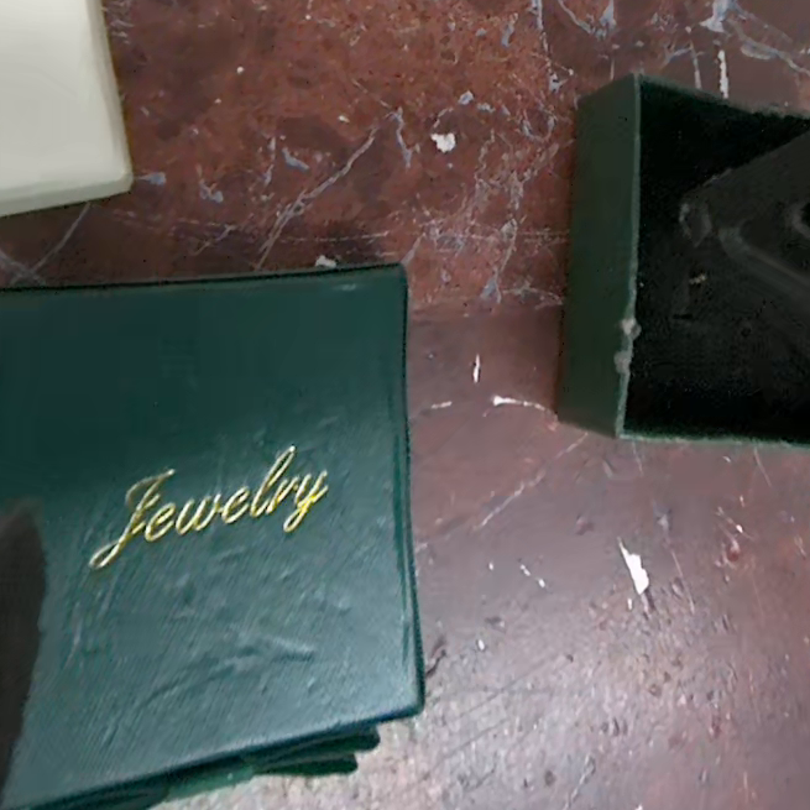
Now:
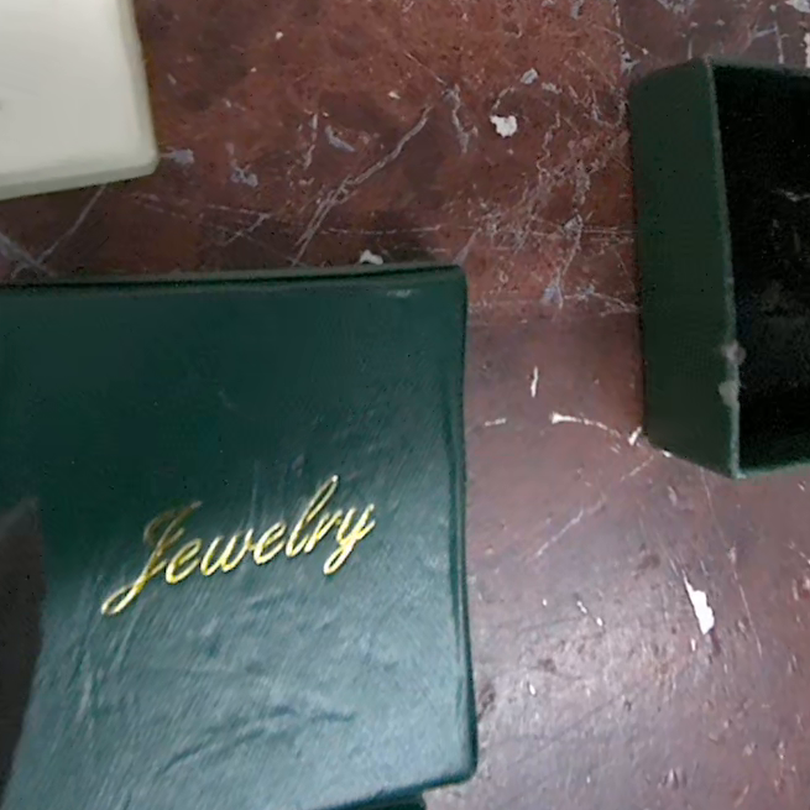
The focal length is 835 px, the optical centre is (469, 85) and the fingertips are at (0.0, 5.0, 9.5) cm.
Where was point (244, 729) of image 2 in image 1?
[216, 667]
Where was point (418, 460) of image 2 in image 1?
[365, 432]
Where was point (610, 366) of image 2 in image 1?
[545, 353]
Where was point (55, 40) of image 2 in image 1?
[42, 78]
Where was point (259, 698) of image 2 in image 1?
[228, 640]
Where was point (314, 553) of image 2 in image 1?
[275, 514]
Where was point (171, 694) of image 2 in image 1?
[151, 637]
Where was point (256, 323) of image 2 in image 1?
[220, 316]
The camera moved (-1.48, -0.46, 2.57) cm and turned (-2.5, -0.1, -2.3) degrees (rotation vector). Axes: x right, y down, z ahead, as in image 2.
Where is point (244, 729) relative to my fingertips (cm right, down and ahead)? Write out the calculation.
Same point in image 1: (216, 667)
Lens distortion: small
Without the rotation = (216, 667) rotated by (2.5, 0.1, 2.3) degrees = (203, 604)
Shift in y = 604 − 729 = -125 px
Pixels from centre = 604 − 85 = 519 px
Depth = (focal length × move down − pixels from centre × move ahead) ÷ shift = (835 × (-0.46) − 519 × 2.57) ÷ (-125) = (-384.1 − 1333.83) ÷ (-125) = -1717.93 ÷ (-125) = 13.7 cm
Right of the camera ≈ -3.7 cm
Down from the camera ≈ 9.9 cm
Offset = (right, down, depth) − fingertips = (-3.7, 9.9, 13.7) − (0.0, 5.0, 9.5) = (-3.7, 4.9, 4.2) cm
If I closed now, would that point be between the fingertips? no
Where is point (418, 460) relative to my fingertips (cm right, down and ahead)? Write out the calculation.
Same point in image 1: (365, 432)
Lens distortion: small
Without the rotation = (365, 432) rotated by (2.5, 0.1, 2.3) degrees = (355, 386)
Shift in y = 386 − 460 = -74 px
Pixels from centre = 386 − 85 = 301 px
Depth = (focal length × move down − pixels from centre × move ahead) ÷ shift = (835 × (-0.46) − 301 × 2.57) ÷ (-74) = (-384.1 − 773.57) ÷ (-74) = -1157.67 ÷ (-74) = 15.6 cm
Right of the camera ≈ -1.0 cm
Down from the camera ≈ 6.6 cm
Offset = (right, down, depth) − fingertips = (-1.0, 6.6, 15.6) − (0.0, 5.0, 9.5) = (-1.0, 1.6, 6.1) cm
If I closed now, would that point be between the fingertips? no
